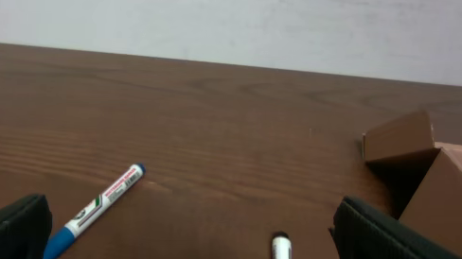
Q: Which sideways move, left or right, gets the gripper away from the blue marker at x=60, y=241?
A: Right.
Q: To get the blue marker at x=60, y=241 over to the whiteboard marker at x=280, y=243, would it have to go right or left in the image?
A: Right.
Q: Is 7 cm of forward travel too little to carry the fingertips to the point where they line up with the blue marker at x=60, y=241? (Y/N)
A: Y.
